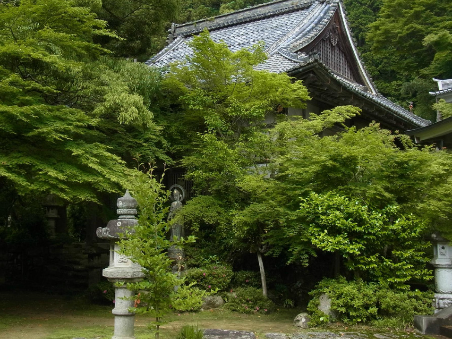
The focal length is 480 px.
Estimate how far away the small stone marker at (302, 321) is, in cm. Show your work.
Opposite edges: (293, 320), (309, 320)
True size across the view ≈ 31.1 cm
Size in pixels = 309 - 293 = 16 px
Depth = focal length · true size / size in pixels = 480 · 31.1 / 16 = 933.0 cm
